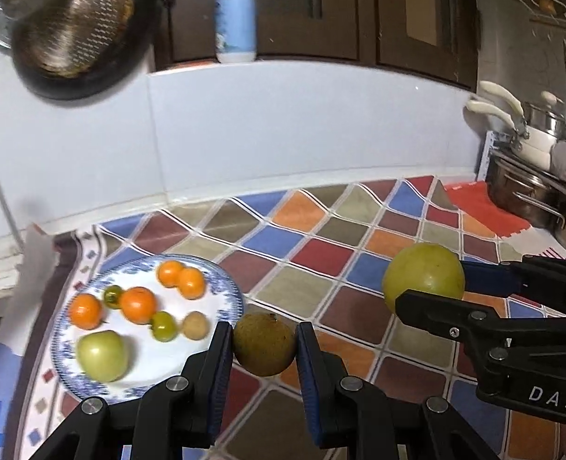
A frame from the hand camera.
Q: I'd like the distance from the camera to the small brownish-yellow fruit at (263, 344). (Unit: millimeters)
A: 104 mm
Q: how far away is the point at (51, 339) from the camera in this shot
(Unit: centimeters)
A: 23.1 cm
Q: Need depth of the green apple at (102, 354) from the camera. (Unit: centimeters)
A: 18.7 cm
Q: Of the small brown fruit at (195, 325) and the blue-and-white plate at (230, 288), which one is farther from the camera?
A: the blue-and-white plate
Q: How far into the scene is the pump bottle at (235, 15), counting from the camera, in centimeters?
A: 32.5 cm
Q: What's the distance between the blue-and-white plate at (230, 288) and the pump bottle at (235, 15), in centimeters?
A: 37.6 cm
